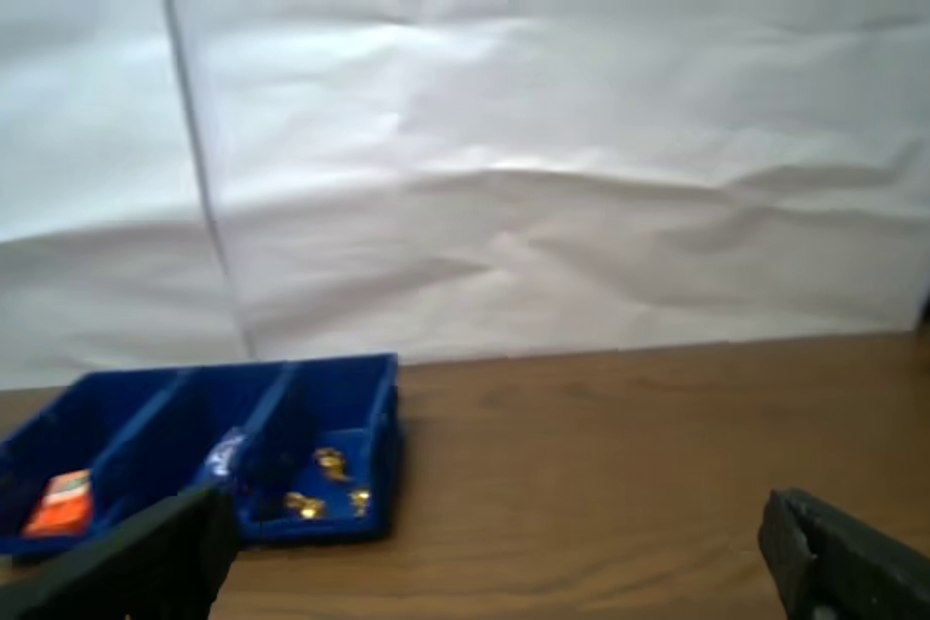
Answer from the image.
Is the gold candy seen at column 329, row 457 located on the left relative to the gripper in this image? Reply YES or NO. YES
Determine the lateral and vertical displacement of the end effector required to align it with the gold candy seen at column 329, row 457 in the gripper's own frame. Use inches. The gripper should go 6.4 inches left and 10.8 inches down.
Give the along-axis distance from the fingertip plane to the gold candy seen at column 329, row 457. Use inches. Around 12.0 inches forward.
